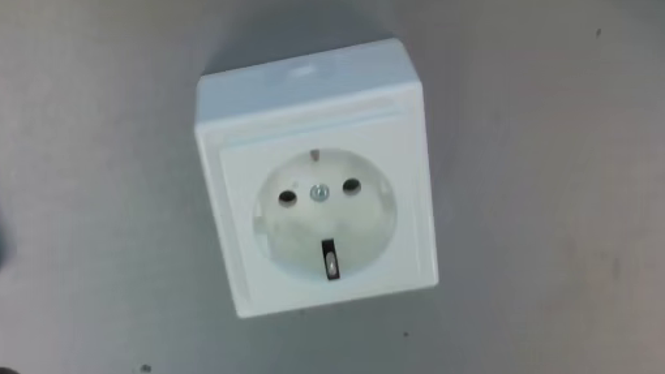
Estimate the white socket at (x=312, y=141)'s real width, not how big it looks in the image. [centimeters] Around 5.9 cm, I'd say.
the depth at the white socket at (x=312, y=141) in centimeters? 20.7 cm or so.
